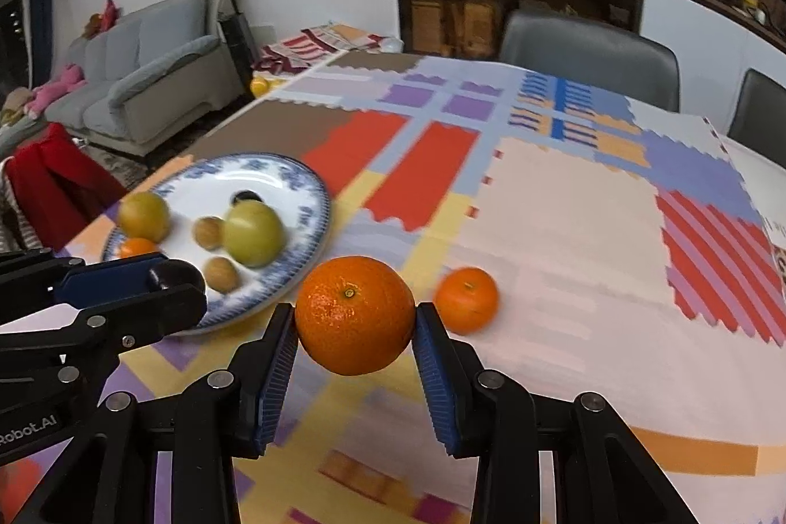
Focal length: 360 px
Would the horizontal pixel coordinate of the centre be larger than that of the blue-and-white plate at pixel (203, 190)? yes
If this picture were projected onto a screen, which side would the green apple at pixel (254, 232) be on for the audience in front: left or right? left
